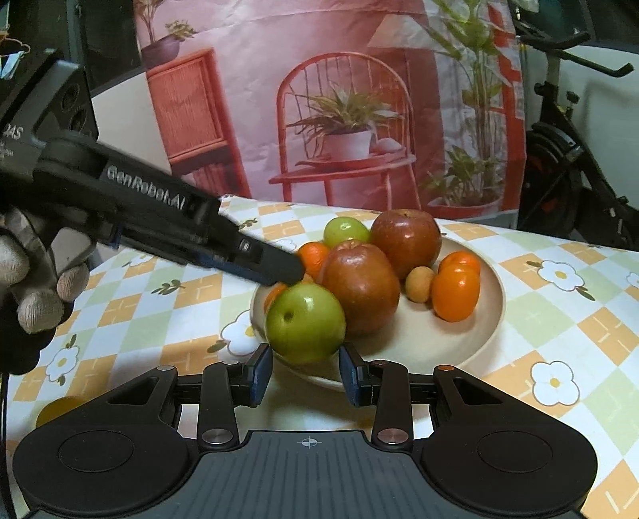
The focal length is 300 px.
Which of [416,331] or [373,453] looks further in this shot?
[416,331]

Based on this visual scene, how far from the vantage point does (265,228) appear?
1.400 ft

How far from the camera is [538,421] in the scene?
49mm

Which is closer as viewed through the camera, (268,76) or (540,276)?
(540,276)

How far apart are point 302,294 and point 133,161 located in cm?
9.3

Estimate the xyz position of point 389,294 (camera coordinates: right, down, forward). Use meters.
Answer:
(0.053, 0.010, 0.185)

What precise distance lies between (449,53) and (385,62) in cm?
23.8

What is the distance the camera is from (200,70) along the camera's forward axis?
62.8 centimetres

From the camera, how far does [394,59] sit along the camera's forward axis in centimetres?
66.8

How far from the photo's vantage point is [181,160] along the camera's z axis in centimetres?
75.5

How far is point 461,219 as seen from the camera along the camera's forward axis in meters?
0.972

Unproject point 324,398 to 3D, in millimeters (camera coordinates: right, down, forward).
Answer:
(12, 74, 175)

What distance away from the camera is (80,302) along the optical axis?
345 millimetres

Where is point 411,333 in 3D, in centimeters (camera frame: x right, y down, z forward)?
(7.5, 3.9, 20.2)

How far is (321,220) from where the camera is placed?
421 mm

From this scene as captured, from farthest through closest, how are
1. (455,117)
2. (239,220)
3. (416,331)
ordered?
(455,117)
(239,220)
(416,331)

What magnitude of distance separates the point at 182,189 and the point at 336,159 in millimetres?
799

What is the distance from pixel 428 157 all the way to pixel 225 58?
68.6 centimetres

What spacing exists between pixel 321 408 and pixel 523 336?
0.156 metres

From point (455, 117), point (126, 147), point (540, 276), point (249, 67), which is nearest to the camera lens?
point (540, 276)

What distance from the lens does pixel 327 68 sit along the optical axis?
67.5 centimetres

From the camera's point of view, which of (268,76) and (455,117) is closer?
(268,76)

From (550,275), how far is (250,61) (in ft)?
2.688
